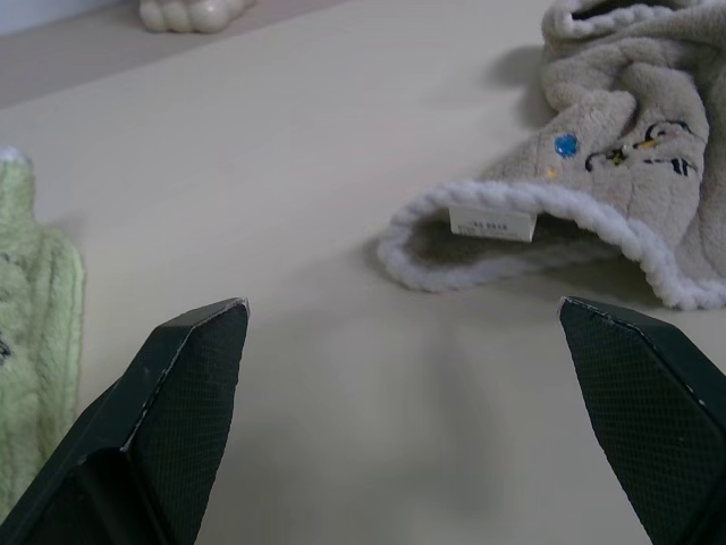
> Which is at a greater distance from the camera, the point at column 596, row 354 or the curled white hem seen at column 579, row 206? Tell me briefly.
The curled white hem seen at column 579, row 206 is deeper.
> Quick one: depth of the point at column 638, row 292? Report lengths in meters. Roughly is fine. Tell me briefly.
It's about 0.16 m away.
> Where along the depth axis is the point at column 664, row 22, counting from the camera? Report lengths in meters. Roughly is fine. Tell me briefly.
Close to 0.20 m.
